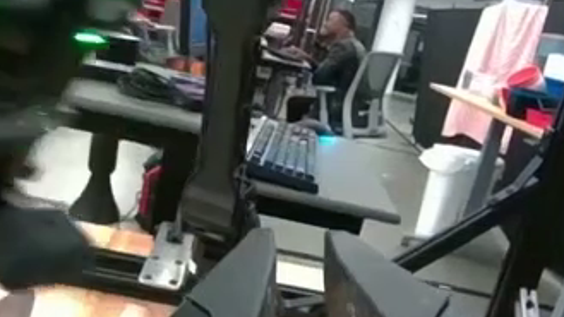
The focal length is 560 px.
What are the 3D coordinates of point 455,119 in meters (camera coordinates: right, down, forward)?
(1.199, -0.275, 3.937)

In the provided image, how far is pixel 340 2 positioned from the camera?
485.6cm

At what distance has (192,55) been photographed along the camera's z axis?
943mm

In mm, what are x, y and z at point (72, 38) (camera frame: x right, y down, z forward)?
(-115, -66, 298)

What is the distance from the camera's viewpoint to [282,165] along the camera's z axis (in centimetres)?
102.0

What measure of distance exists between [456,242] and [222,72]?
333 millimetres

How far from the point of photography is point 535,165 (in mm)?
637

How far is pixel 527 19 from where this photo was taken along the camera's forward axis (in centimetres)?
383.7

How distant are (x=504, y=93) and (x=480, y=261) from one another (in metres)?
1.221

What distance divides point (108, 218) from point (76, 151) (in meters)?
0.960

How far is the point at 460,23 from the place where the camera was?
14.893 ft

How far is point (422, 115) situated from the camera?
4.698 meters

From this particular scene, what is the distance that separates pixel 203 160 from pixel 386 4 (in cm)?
456.4

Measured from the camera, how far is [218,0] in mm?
535

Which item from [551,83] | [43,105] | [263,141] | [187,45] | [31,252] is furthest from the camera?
[551,83]

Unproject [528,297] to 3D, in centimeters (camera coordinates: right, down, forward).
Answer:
(28.7, 16.2, 66.1)

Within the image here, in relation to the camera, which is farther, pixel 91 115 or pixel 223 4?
pixel 91 115

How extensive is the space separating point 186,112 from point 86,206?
1.918 metres

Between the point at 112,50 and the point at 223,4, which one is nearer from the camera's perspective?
the point at 223,4

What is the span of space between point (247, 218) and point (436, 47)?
444.9 centimetres

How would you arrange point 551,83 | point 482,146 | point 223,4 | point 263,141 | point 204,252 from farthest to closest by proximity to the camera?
point 482,146, point 551,83, point 263,141, point 204,252, point 223,4

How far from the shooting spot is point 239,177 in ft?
2.020
